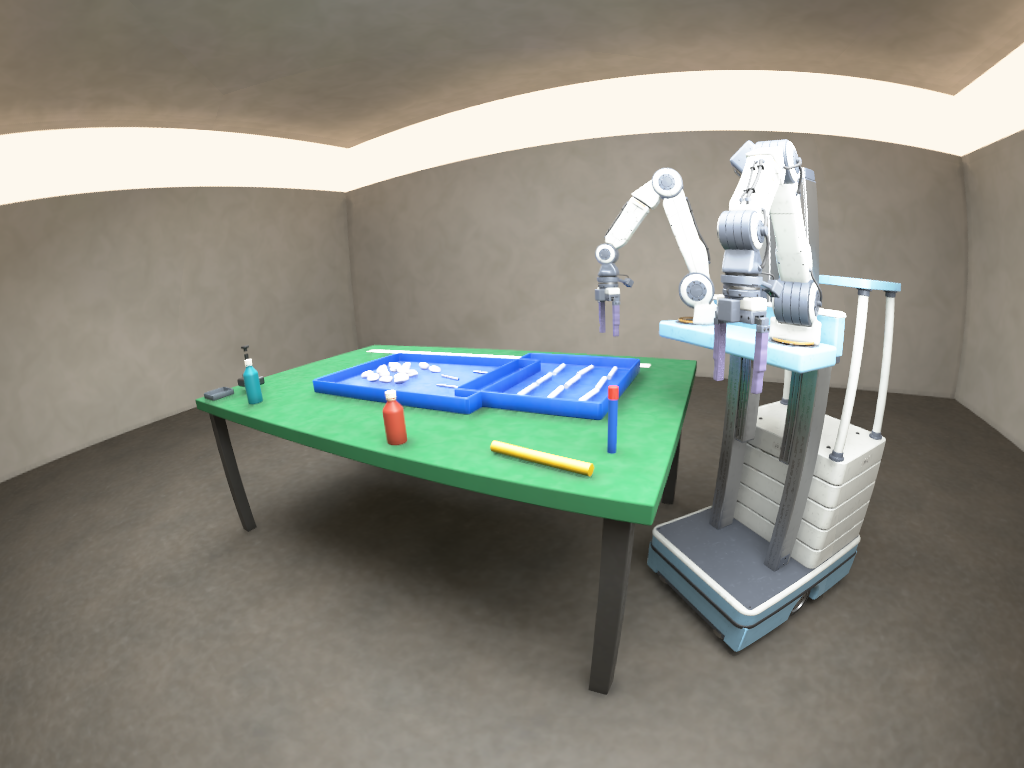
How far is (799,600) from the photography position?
1119mm

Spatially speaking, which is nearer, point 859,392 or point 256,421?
point 256,421

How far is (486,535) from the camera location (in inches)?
73.20

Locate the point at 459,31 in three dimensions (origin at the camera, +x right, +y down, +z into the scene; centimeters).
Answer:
(-47.1, -316.0, 290.2)

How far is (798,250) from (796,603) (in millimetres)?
1175

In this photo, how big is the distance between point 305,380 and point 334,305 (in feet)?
14.920

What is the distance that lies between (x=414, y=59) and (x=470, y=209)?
78.93 inches

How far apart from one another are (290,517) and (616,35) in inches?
182.16

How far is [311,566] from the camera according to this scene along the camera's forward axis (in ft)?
5.286

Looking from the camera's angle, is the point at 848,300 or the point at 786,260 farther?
the point at 848,300

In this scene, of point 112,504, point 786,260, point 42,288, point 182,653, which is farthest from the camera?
point 42,288

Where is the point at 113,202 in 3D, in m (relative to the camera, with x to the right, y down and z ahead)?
(-4.188, -1.908, 2.801)

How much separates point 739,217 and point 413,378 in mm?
1432

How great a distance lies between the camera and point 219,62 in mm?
2441

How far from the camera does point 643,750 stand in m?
0.790

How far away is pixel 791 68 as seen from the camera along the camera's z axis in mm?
2980

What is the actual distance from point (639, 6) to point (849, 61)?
2.341m

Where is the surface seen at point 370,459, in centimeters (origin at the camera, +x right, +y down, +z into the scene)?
(-37.5, 20.0, 108.0)

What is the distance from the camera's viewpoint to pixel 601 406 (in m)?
1.180

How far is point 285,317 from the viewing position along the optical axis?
5183mm

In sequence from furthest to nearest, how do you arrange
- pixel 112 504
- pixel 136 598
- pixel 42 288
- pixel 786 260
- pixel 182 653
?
1. pixel 42 288
2. pixel 112 504
3. pixel 136 598
4. pixel 182 653
5. pixel 786 260

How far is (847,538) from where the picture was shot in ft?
3.685

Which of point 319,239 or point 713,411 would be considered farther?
point 319,239
